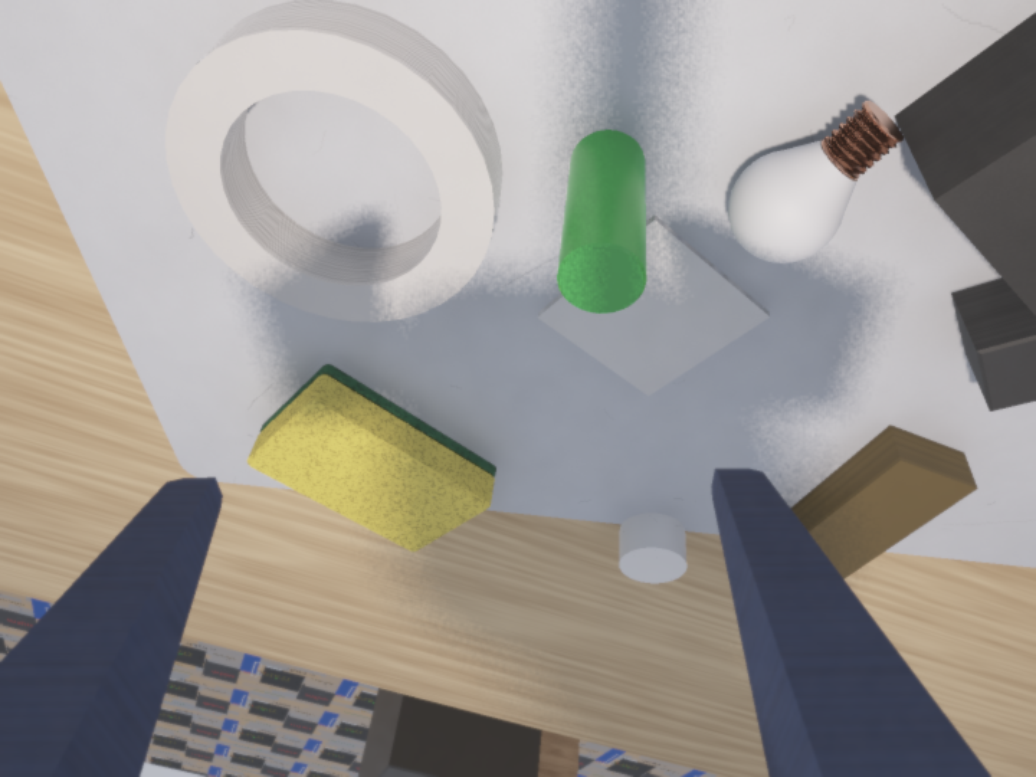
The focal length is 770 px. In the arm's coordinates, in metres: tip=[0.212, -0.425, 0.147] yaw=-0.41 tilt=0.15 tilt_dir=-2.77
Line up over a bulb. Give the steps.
Bulb: pixel (807, 187)
Where the gripper would land: (554, 12)
Offset right in the image ≈ 0.080 m
Offset up in the image ≈ -0.039 m
Image right, in the arm's axes = (cos(yaw), sin(yaw)) = (cos(-0.41), sin(-0.41)) = (0.917, -0.399)
Image up, in the arm's axes = (-sin(yaw), cos(yaw)) = (0.399, 0.917)
Move = offset right × image right + offset up × image up = 0.080 × (0.917, -0.399) + (-0.039) × (0.399, 0.917) = (0.058, -0.068) m
Target = tip + move = (0.212, -0.425) + (0.058, -0.068) = (0.270, -0.493) m
Length of the move = √(0.058² + (-0.068)²) = 0.089 m
Lined up before the move (within 0.02 m)? 0.089 ≥ 0.02, so no
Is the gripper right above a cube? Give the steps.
Cube: pixel (999, 343)
Where the gripper would land: (554, 12)
Offset right in the image ≈ 0.157 m
Offset up in the image ≈ -0.095 m
Image right, in the arm's axes = (cos(yaw), sin(yaw)) = (cos(-0.41), sin(-0.41)) = (0.917, -0.399)
Image up, in the arm's axes = (-sin(yaw), cos(yaw)) = (0.399, 0.917)
Move = offset right × image right + offset up × image up = 0.157 × (0.917, -0.399) + (-0.095) × (0.399, 0.917) = (0.106, -0.150) m
Target = tip + move = (0.212, -0.425) + (0.106, -0.150) = (0.318, -0.575) m
Length of the move = √(0.106² + (-0.150)²) = 0.184 m
Lined up (within 0.02 m)? 0.184 ≥ 0.02, so no
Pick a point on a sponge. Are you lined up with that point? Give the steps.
Sponge: pixel (371, 461)
Where the gripper would land: (554, 12)
Offset right in the image ≈ -0.083 m
Offset up in the image ≈ -0.195 m
Image right, in the arm's axes = (cos(yaw), sin(yaw)) = (cos(-0.41), sin(-0.41)) = (0.917, -0.399)
Image up, in the arm's axes = (-sin(yaw), cos(yaw)) = (0.399, 0.917)
Move = offset right × image right + offset up × image up = -0.083 × (0.917, -0.399) + (-0.195) × (0.399, 0.917) = (-0.154, -0.146) m
Target = tip + move = (0.212, -0.425) + (-0.154, -0.146) = (0.058, -0.571) m
Length of the move = √((-0.154)² + (-0.146)²) = 0.212 m
Lined up (within 0.02 m)? 0.212 ≥ 0.02, so no
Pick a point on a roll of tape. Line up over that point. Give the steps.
Roll of tape: pixel (374, 78)
Where the gripper would land: (554, 12)
Offset right in the image ≈ -0.052 m
Offset up in the image ≈ -0.011 m
Image right, in the arm's axes = (cos(yaw), sin(yaw)) = (cos(-0.41), sin(-0.41)) = (0.917, -0.399)
Image up, in the arm's axes = (-sin(yaw), cos(yaw)) = (0.399, 0.917)
Move = offset right × image right + offset up × image up = -0.052 × (0.917, -0.399) + (-0.011) × (0.399, 0.917) = (-0.052, 0.011) m
Target = tip + move = (0.212, -0.425) + (-0.052, 0.011) = (0.160, -0.414) m
Length of the move = √((-0.052)² + 0.011²) = 0.053 m
Lined up before the move (within 0.02 m)? 0.053 ≥ 0.02, so no
